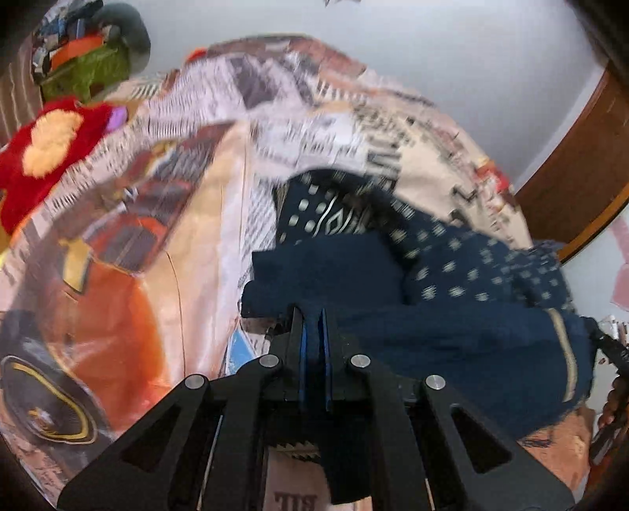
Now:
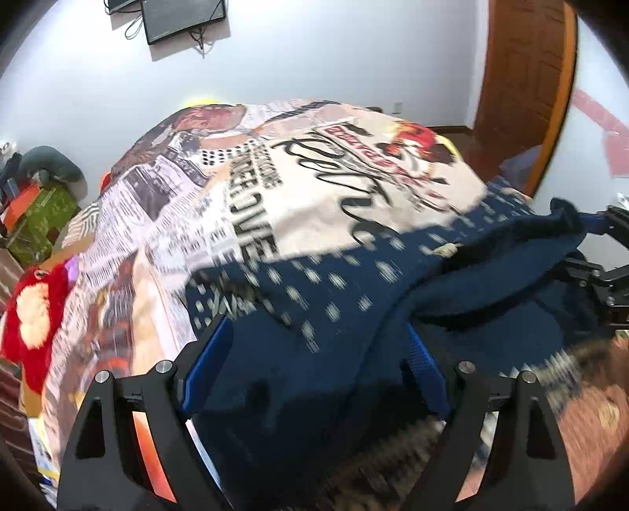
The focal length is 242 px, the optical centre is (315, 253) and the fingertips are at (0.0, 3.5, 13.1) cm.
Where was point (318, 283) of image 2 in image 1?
[440, 240]
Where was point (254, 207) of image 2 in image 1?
[387, 149]
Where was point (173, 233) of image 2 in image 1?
[299, 125]
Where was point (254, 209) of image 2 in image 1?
[388, 150]
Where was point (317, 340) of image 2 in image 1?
[436, 288]
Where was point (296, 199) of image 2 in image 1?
[425, 164]
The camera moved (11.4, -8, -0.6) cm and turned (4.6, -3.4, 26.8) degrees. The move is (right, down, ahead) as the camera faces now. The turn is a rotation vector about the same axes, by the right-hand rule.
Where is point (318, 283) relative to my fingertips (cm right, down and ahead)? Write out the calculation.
Match in image 1: (440, 240)
Lens distortion: too large to triangulate
Depth ~ 20.9 cm
Right of the camera = (x - centre x) * depth / focal length = (318 - 315) * 20.9 / 242 = 0.3 cm
Down from the camera = (y - centre y) * depth / focal length = (283 - 253) * 20.9 / 242 = 2.6 cm
Offset = (right, down, depth) - fingertips = (0.3, 2.6, 20.9) - (0.0, 3.5, 13.1) = (0.3, -0.9, 7.8) cm
Would the fingertips close on that exact spot? no
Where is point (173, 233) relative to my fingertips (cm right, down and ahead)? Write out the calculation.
Match in image 1: (299, 125)
Lens distortion: too large to triangulate
Depth ~ 27.1 cm
Right of the camera ~ -18.1 cm
Down from the camera ~ -2.6 cm
Offset = (right, down, depth) - fingertips = (-18.1, -2.6, 27.1) - (0.0, 3.5, 13.1) = (-18.1, -6.1, 14.0) cm
Would the fingertips close on that exact spot? no
